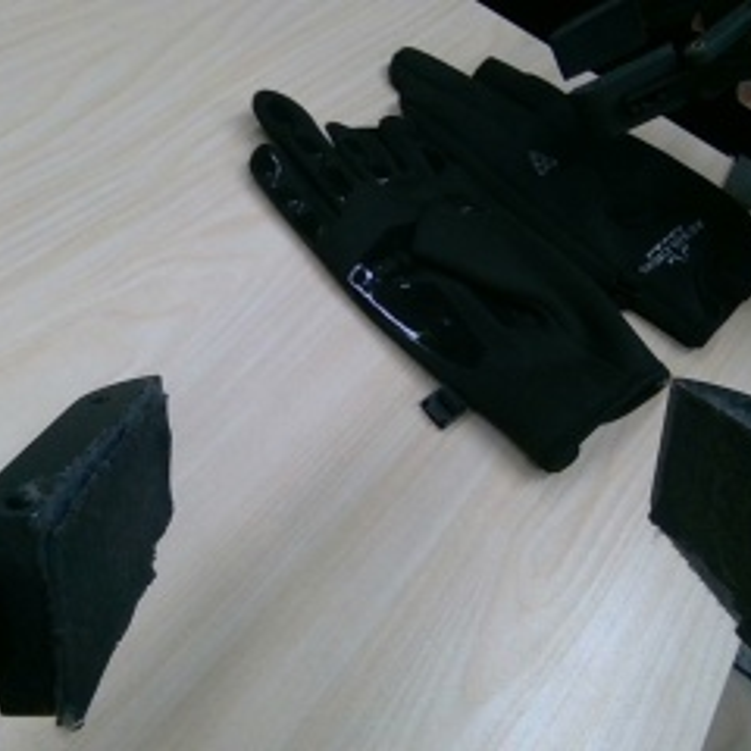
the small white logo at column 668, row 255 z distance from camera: 13 in.
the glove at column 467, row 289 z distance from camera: 11 in.
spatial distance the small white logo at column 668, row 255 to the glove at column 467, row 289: 4 in.
